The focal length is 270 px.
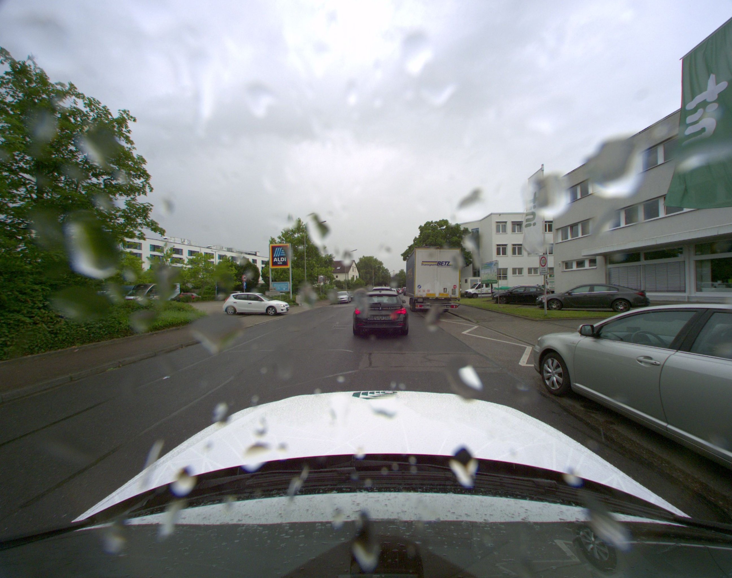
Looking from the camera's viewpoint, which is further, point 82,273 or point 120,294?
point 120,294

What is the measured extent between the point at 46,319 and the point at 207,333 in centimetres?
419

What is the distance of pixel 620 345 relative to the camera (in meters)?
3.01

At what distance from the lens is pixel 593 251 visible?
22.5m

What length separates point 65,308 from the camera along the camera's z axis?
7.65 meters

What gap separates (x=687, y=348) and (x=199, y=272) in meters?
50.6

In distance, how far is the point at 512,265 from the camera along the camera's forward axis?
43.0m

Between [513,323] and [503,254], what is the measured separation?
35562 mm

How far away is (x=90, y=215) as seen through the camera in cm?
951

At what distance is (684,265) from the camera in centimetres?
1774

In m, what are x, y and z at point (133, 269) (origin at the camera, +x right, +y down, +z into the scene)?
(-26.01, -1.89, 30.00)

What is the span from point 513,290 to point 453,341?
1754cm

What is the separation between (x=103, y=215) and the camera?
9375mm

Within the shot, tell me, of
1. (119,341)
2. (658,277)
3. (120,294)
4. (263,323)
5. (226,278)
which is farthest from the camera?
(226,278)

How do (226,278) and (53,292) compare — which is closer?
(53,292)

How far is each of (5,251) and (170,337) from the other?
4392 millimetres

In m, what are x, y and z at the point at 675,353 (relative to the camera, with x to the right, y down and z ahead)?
(2.71, 0.58, 2.44)

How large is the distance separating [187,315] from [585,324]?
14.5 metres

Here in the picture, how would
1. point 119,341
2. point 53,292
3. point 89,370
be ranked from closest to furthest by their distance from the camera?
point 89,370, point 53,292, point 119,341

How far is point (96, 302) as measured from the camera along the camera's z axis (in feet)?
28.9

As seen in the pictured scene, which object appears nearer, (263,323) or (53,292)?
(53,292)

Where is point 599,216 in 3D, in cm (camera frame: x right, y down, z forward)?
(2022, -615, 2423)

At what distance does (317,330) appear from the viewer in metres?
10.3
